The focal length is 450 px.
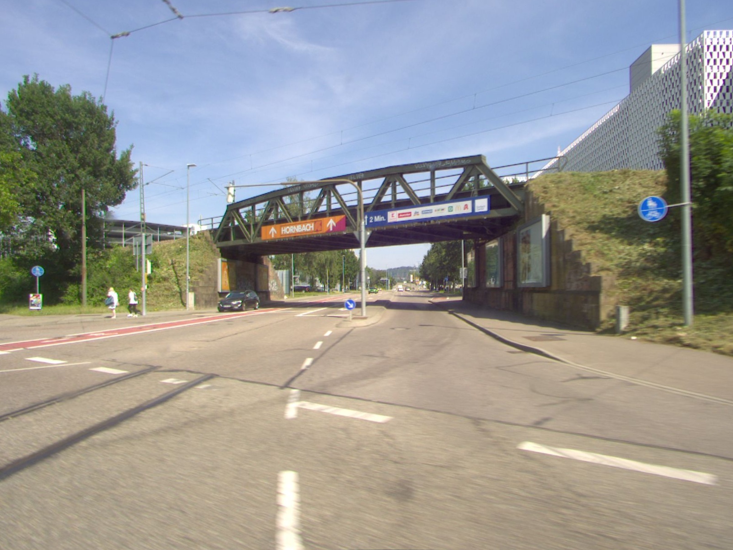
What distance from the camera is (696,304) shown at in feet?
37.8

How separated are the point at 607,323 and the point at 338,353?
8071 millimetres

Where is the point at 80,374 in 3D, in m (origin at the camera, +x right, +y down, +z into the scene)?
(-5.15, 1.72, 8.36)

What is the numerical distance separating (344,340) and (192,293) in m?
24.8

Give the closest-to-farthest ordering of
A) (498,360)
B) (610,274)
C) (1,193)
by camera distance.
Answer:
(498,360) < (610,274) < (1,193)

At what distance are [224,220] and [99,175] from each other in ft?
36.1

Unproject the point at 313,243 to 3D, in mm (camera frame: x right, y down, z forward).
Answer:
(-4534, -2642, 39245)

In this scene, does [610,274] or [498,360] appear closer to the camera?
[498,360]

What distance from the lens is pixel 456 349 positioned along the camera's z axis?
1130cm

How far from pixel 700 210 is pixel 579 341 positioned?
6080 millimetres

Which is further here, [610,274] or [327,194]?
[327,194]

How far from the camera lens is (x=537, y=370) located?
8.34 metres

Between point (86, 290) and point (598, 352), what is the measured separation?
112 ft

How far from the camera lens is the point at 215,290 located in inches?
1519

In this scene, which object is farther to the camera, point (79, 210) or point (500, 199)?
point (79, 210)

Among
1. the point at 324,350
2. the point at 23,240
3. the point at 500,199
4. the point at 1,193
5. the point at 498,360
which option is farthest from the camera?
the point at 23,240

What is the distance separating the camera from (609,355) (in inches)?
375

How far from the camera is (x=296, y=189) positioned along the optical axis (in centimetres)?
3484

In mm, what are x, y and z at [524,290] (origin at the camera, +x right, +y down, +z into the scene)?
(7701, 737, 21484)

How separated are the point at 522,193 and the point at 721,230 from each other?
448 inches

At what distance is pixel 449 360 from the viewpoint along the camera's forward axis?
372 inches

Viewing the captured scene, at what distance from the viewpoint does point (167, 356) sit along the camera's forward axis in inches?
406

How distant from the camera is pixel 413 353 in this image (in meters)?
10.5
